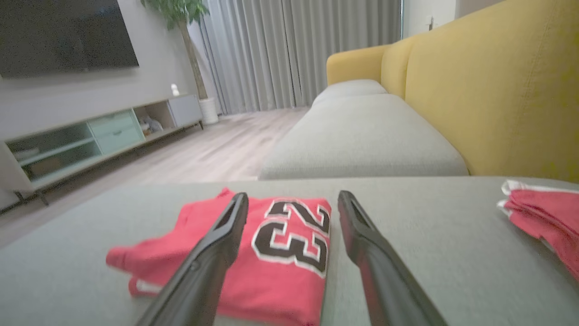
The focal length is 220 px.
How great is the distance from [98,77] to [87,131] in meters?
0.711

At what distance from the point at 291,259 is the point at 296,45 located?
3.678 meters

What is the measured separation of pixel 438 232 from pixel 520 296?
3.50 inches

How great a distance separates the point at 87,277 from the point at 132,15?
3222mm

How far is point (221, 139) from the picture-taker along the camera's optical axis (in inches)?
94.68

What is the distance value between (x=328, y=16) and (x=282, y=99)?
1.293 metres

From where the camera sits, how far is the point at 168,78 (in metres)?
2.854

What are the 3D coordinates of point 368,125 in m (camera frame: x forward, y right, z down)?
(0.733, 0.259, -0.182)

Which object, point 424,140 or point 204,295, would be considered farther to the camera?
point 424,140

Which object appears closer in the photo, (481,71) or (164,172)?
(481,71)

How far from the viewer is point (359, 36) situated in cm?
299.6

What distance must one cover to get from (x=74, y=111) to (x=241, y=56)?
240.6cm

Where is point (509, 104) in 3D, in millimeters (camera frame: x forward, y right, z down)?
(418, 431, -150)

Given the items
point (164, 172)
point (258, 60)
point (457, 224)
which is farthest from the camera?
point (258, 60)

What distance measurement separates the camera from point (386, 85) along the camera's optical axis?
6.337ft

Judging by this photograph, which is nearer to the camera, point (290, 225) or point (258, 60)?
point (290, 225)

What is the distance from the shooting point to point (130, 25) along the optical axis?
234.4cm

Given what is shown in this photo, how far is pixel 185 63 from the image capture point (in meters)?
3.127

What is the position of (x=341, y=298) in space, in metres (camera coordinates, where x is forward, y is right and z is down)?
(0.198, 0.046, 0.105)

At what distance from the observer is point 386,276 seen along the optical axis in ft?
0.209

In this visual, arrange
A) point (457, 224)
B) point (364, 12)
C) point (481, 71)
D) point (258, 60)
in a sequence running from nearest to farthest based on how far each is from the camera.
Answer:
point (457, 224), point (481, 71), point (364, 12), point (258, 60)

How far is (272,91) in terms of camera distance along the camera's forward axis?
363.5 centimetres

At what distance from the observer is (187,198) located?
1.417 ft
